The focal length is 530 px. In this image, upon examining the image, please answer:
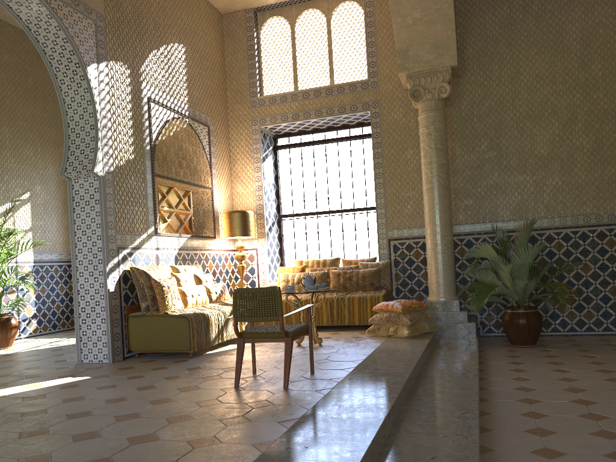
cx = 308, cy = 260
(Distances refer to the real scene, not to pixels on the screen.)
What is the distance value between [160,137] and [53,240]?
232 inches

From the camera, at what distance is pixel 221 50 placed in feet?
44.3

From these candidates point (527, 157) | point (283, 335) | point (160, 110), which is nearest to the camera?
point (283, 335)

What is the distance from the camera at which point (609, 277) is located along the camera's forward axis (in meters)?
11.0

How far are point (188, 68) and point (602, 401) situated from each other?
10164 millimetres

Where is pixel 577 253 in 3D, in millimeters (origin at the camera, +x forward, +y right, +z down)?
(11199, 5673, -151)

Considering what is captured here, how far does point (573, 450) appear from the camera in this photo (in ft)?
15.8

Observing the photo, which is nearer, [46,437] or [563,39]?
[46,437]

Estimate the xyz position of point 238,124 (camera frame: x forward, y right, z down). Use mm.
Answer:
(13533, -1765, -3454)

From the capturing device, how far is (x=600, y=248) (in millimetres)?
11075

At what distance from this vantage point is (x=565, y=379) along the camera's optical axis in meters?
7.46

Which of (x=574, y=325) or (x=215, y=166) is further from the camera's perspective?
(x=215, y=166)

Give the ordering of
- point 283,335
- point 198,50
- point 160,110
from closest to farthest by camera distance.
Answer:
1. point 283,335
2. point 160,110
3. point 198,50

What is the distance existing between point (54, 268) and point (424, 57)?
10.8 meters

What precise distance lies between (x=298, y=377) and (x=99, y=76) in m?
6.07

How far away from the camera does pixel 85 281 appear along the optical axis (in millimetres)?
8945

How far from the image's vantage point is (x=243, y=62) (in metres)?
13.5

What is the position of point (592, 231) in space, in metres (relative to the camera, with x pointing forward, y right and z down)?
(11.11, 5.94, -0.61)

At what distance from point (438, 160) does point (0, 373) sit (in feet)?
29.4

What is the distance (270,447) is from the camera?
425 cm

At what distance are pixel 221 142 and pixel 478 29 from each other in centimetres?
646

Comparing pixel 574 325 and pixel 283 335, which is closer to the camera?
pixel 283 335

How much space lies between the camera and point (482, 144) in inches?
462
